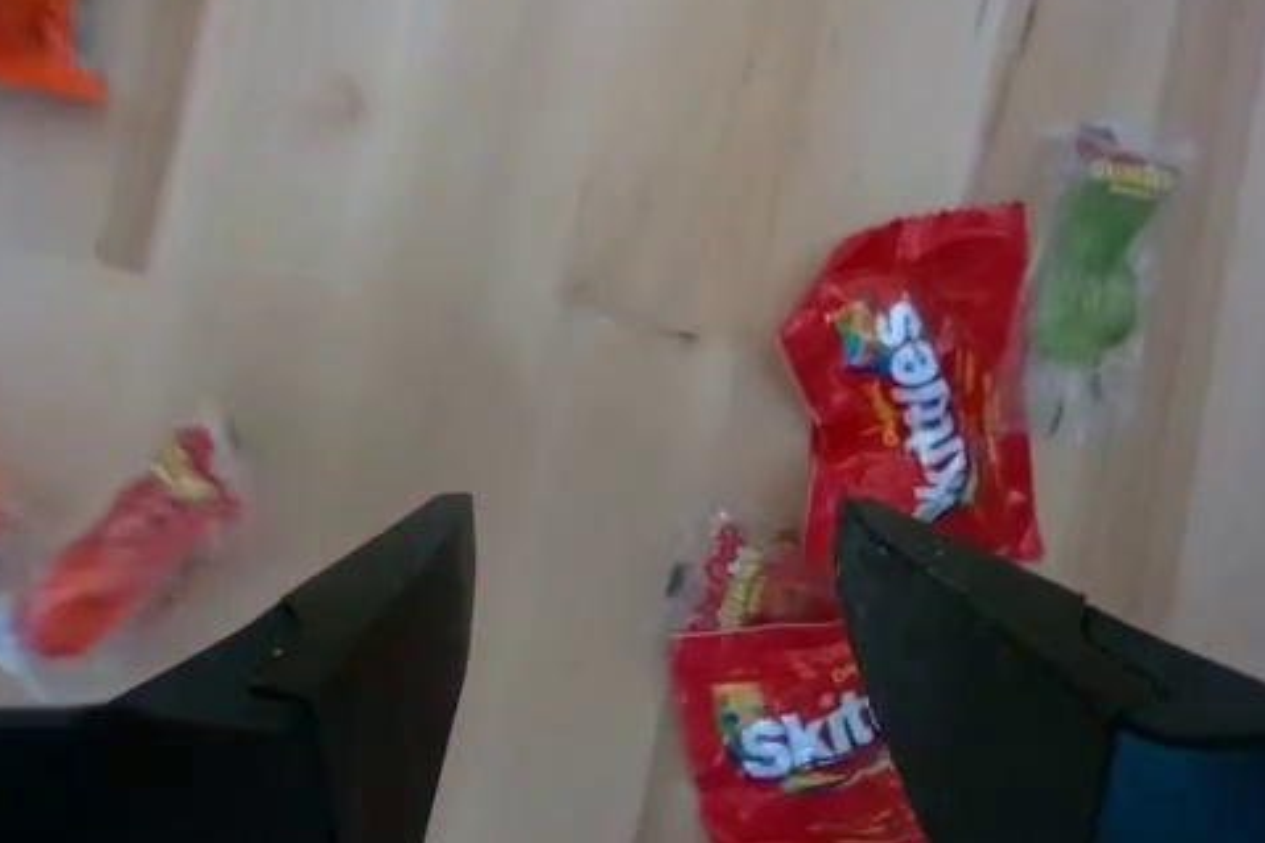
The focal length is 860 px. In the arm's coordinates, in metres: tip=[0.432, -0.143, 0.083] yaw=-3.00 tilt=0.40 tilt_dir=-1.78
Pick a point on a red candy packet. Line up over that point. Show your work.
Red candy packet: at (899, 336)
Where the gripper would land: (573, 479)
Error right in the picture ≈ 0.068 m
Error up in the picture ≈ 0.032 m
Picture right, in the arm's axes = (cos(yaw), sin(yaw)) = (cos(-3.00), sin(-3.00)) = (-0.990, -0.141)
Picture up, in the arm's axes = (-sin(yaw), cos(yaw)) = (0.141, -0.990)
Move = error right × picture right + error up × picture up = 0.068 × (-0.990, -0.141) + 0.032 × (0.141, -0.990) = (-0.063, -0.041) m
Target = tip + move = (0.432, -0.143) + (-0.063, -0.041) = (0.369, -0.184) m
Length of the move = √((-0.063)² + (-0.041)²) = 0.075 m
Lined up to begin with (within 0.02 m)? 0.075 ≥ 0.02, so no
